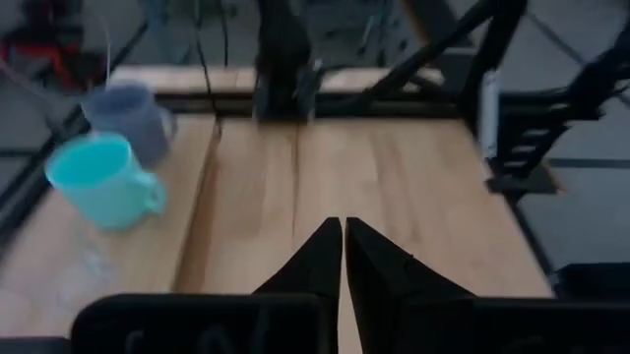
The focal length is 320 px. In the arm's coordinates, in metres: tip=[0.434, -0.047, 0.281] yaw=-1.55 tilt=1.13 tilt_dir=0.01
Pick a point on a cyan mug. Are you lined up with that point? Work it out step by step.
Cyan mug: pixel (114, 192)
Spot straight below the gripper: below the picture
Offset right in the picture ≈ -0.228 m
Offset up in the picture ≈ 0.169 m
Picture right, in the arm's axes = (cos(yaw), sin(yaw)) = (cos(-1.55), sin(-1.55)) = (0.021, -1.000)
Picture up, in the arm's axes = (-sin(yaw), cos(yaw)) = (1.000, 0.021)
Move = offset right * picture right + offset up * picture up = -0.228 * (0.021, -1.000) + 0.169 * (1.000, 0.021) = (0.164, 0.232) m
Goal = tip + move = (0.434, -0.047) + (0.164, 0.232) = (0.598, 0.185) m
Distance to move = sqrt(0.164^2 + 0.232^2) = 0.284 m
Lined up (within 0.02 m)? 0.284 >= 0.02, so no
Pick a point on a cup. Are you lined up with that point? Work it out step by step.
Cup: pixel (123, 112)
Spot straight below the gripper: below the picture
Offset right in the picture ≈ -0.275 m
Offset up in the picture ≈ 0.307 m
Picture right, in the arm's axes = (cos(yaw), sin(yaw)) = (cos(-1.55), sin(-1.55)) = (0.021, -1.000)
Picture up, in the arm's axes = (-sin(yaw), cos(yaw)) = (1.000, 0.021)
Move = offset right * picture right + offset up * picture up = -0.275 * (0.021, -1.000) + 0.307 * (1.000, 0.021) = (0.301, 0.281) m
Goal = tip + move = (0.434, -0.047) + (0.301, 0.281) = (0.735, 0.234) m
Distance to move = sqrt(0.301^2 + 0.281^2) = 0.412 m
Lined up (within 0.02 m)? 0.412 >= 0.02, so no
